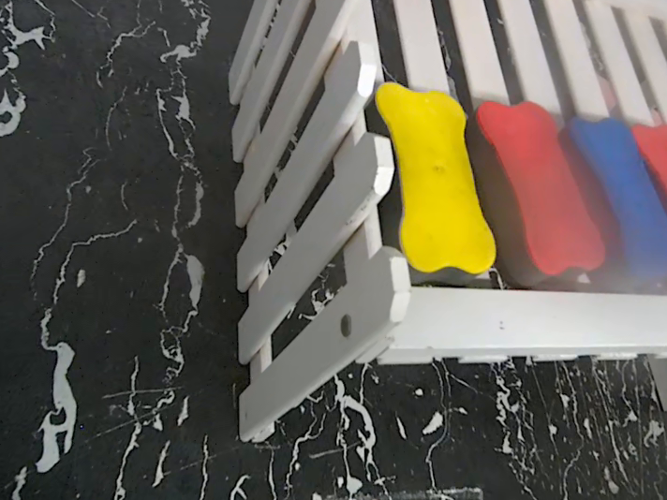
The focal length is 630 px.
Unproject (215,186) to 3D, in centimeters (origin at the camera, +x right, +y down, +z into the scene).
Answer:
(-6.6, -3.4, 36.0)

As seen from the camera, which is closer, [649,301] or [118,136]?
[649,301]

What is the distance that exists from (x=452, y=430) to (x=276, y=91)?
0.197m

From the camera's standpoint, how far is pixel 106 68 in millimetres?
366

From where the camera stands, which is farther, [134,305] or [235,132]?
[235,132]

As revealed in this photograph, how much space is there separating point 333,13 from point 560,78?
138 millimetres

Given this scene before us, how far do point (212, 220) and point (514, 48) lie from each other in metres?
0.180

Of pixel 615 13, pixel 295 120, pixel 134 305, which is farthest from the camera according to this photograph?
pixel 615 13

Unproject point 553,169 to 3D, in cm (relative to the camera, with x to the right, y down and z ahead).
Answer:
(8.6, -3.0, 23.9)

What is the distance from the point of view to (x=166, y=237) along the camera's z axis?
33.7cm

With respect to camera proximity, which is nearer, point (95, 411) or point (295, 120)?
point (295, 120)

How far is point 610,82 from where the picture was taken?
30.9 centimetres

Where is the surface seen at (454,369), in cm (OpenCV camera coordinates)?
(7.1, 6.4, 36.4)

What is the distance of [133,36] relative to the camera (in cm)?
38.0

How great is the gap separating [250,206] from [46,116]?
0.117 m

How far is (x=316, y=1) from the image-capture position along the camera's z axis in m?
0.260

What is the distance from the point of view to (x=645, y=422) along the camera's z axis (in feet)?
1.310

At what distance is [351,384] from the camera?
0.339 m

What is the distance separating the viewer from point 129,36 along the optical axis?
1.246 feet

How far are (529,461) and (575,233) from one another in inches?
6.96

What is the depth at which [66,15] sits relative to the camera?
0.371 metres

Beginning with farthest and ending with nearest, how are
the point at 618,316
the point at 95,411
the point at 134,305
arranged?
1. the point at 134,305
2. the point at 95,411
3. the point at 618,316

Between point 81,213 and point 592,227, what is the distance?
24.4 centimetres
